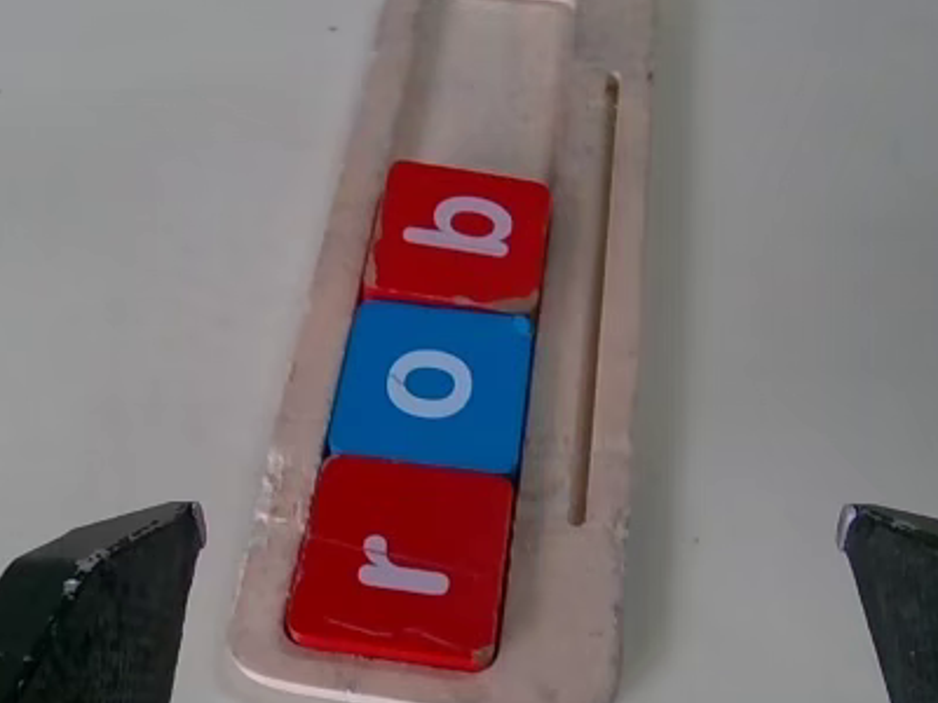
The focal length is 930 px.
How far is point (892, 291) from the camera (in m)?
0.181
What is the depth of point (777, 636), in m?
0.148
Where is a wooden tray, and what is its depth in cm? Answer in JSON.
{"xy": [512, 71], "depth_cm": 20.0}
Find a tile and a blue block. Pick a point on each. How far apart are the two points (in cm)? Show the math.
Tile: at (460, 242), depth ≈ 16.4 cm
Blue block: at (432, 387), depth ≈ 15.1 cm
Difference in the image plane ≈ 2.7 cm
Depth difference = 16.4 − 15.1 = 1.3 cm
Distance = √(difference in the image plane² + depth difference²) = √(2.7² + 1.3²) = 3.0 cm
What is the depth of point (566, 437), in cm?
15.3
